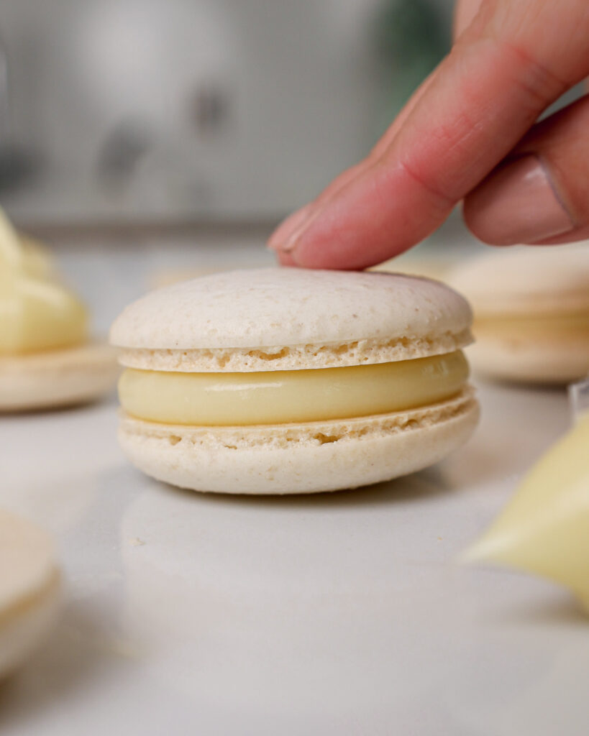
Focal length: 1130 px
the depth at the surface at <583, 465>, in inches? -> 4.1 in
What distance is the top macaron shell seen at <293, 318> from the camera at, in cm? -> 13.8 cm
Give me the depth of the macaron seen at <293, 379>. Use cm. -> 14.1 cm
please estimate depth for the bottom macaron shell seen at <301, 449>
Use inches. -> 5.5 in
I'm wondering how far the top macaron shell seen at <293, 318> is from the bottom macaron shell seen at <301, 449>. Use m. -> 0.016 m
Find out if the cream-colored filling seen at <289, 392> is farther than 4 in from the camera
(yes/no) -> yes
